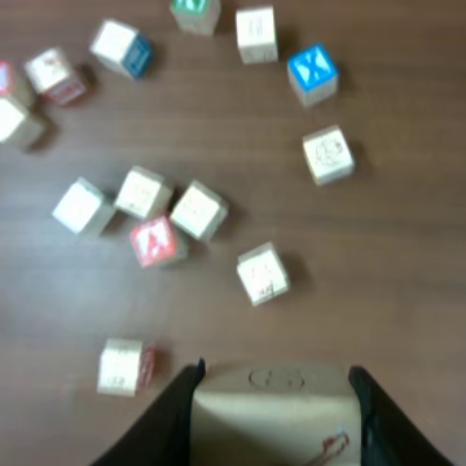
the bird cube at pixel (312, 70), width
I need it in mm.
35mm
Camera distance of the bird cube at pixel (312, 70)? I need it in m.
0.327m
